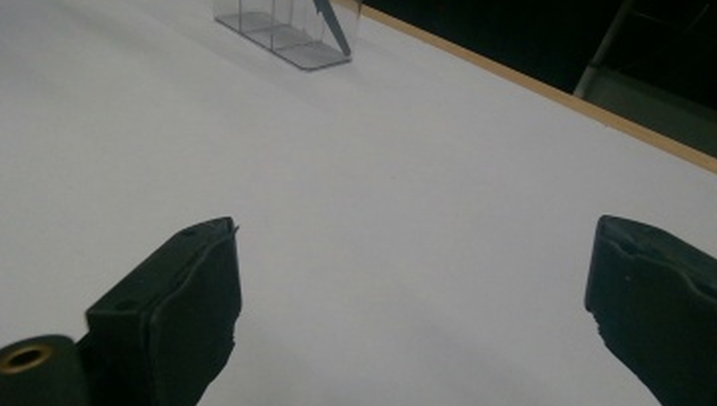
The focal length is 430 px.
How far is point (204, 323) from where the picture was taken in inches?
3.0 inches

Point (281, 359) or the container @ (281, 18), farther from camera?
the container @ (281, 18)

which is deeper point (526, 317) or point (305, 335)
point (526, 317)

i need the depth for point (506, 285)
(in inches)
8.2 inches

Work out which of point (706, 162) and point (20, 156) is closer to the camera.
point (20, 156)

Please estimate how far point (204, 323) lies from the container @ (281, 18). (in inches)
12.4 inches

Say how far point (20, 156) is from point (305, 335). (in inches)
6.7 inches

